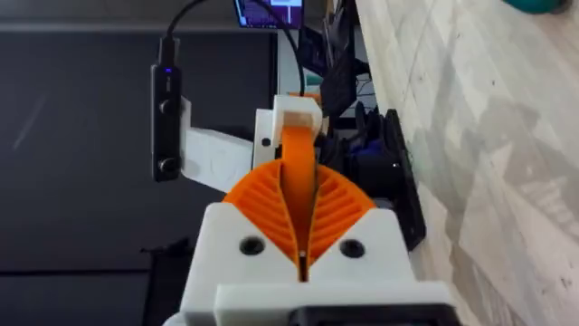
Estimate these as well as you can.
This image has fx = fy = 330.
Estimate the camera's range to the spot at pixel (185, 28). Report lengths in inches. Leave out the unit.
70.9
How far apart are the spot at pixel (350, 84) and the spot at pixel (371, 161) in real space, point to point? Report lengths in inches. Leave out the unit.
24.4
Of the spot at pixel (198, 93) and the spot at pixel (373, 162), which one is farther from the camera?
spot at pixel (198, 93)
Quick sanity check: the spot at pixel (162, 85) more than 5.5 in out from the camera?
Yes.
Which lies at the greater depth: the spot at pixel (350, 84) or the spot at pixel (382, 177)?
spot at pixel (350, 84)
Let me know the depth of the spot at pixel (371, 161). Report lengths in inches. Leave out the unit.
18.4
what's the real distance the spot at pixel (198, 93) to the spot at pixel (185, 28)
Report lengths in inches. Leave out the unit.
17.2
